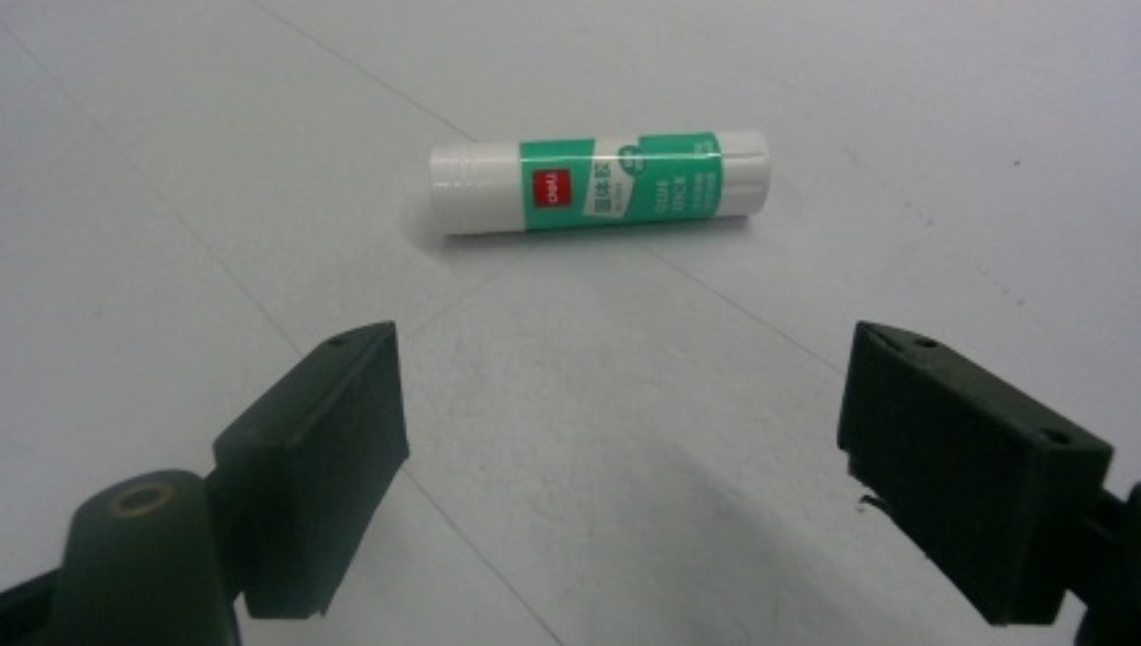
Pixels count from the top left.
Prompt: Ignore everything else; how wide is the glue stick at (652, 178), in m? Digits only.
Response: 0.024

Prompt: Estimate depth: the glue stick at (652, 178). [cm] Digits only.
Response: 16.4

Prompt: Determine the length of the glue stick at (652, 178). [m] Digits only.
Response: 0.095

